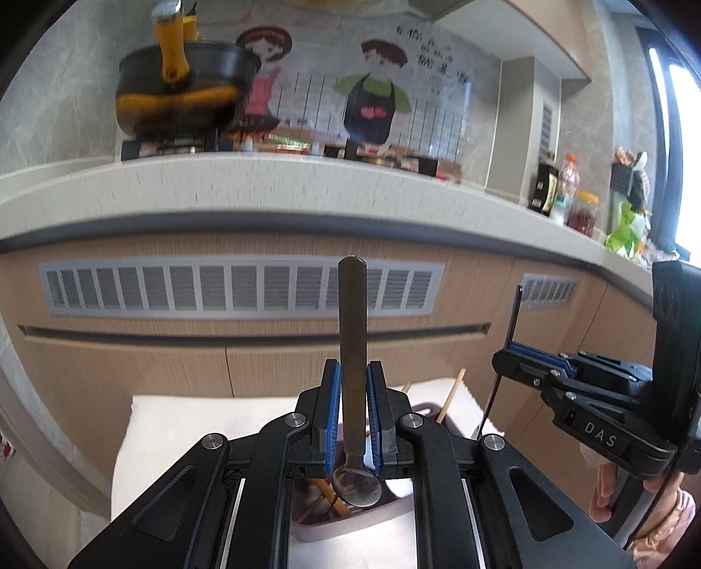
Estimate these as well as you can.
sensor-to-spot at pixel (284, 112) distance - 0.639 meters
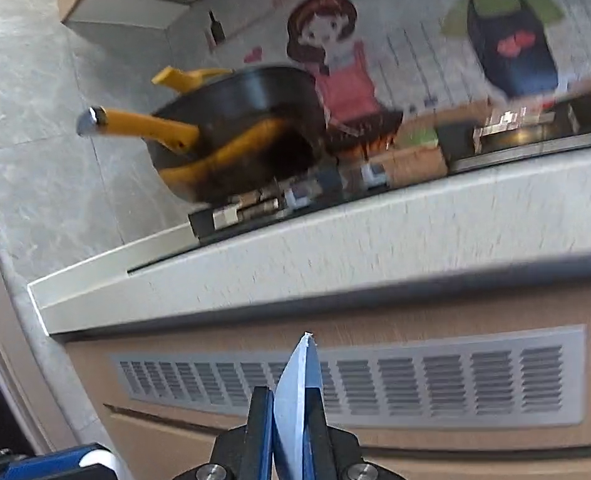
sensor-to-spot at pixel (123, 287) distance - 0.397 meters
